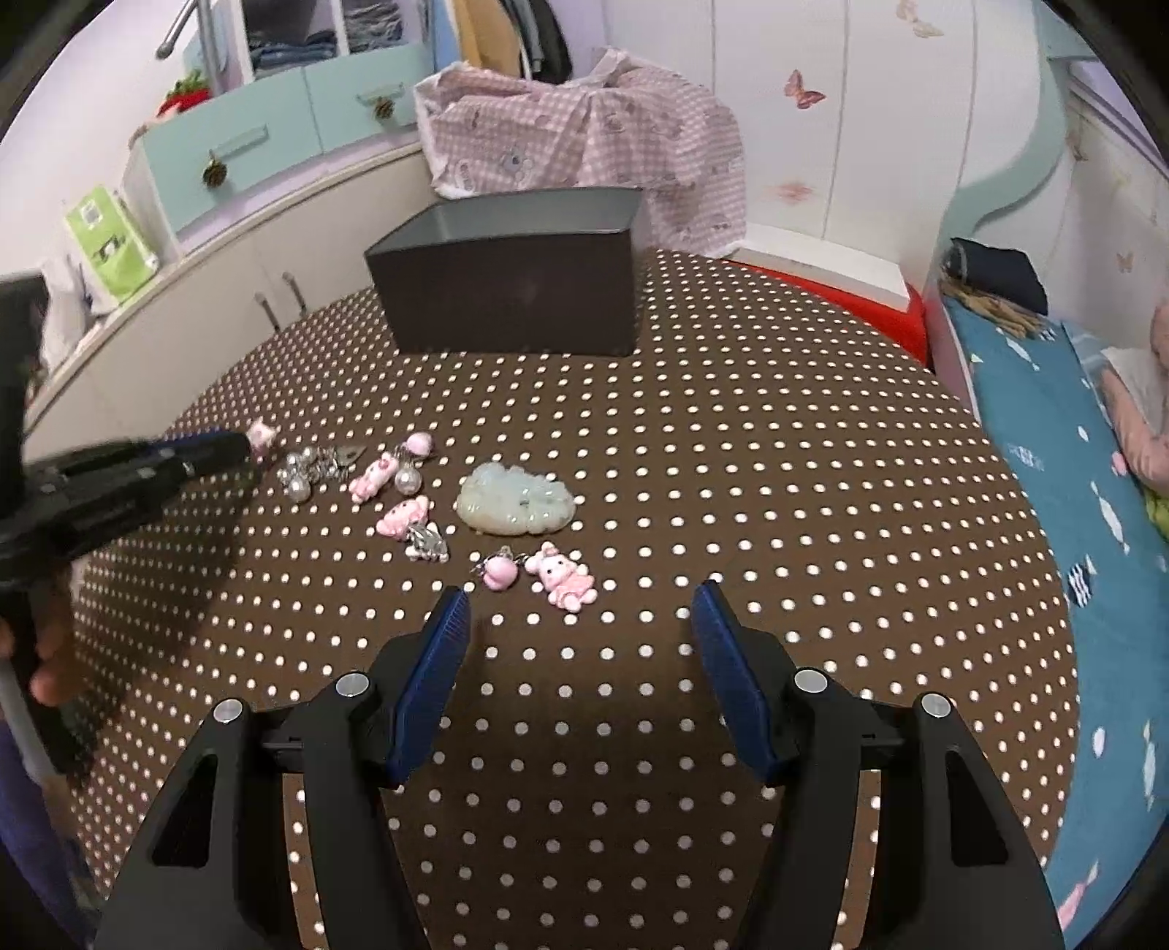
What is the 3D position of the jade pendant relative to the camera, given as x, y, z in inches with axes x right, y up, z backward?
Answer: [-0.9, -0.2, -6.4]
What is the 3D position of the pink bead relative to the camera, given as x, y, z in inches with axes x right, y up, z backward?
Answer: [-1.0, -1.1, -5.7]
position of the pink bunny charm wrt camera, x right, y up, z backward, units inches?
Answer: [-0.2, -1.1, -5.7]
